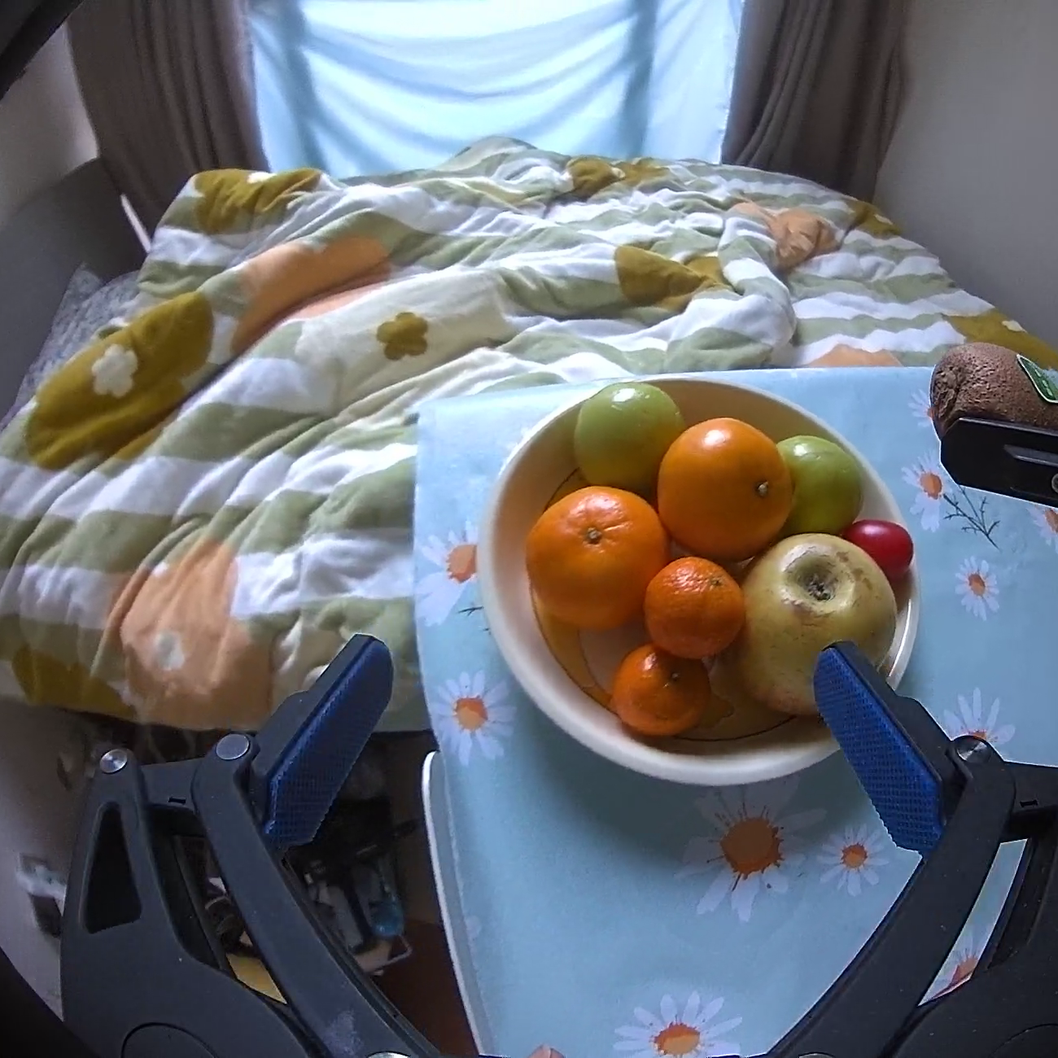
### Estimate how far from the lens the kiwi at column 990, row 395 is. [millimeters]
Roughly 106 mm from the viewpoint.

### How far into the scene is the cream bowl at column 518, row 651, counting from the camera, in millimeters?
176 mm from the camera.

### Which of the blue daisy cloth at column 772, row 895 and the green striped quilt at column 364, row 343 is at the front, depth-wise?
Going with the blue daisy cloth.

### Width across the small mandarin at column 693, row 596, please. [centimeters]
Close to 3.6 cm.

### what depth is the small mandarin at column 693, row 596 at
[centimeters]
That's 16.5 cm.

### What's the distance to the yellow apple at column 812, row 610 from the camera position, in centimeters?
It's 15.9 cm away.

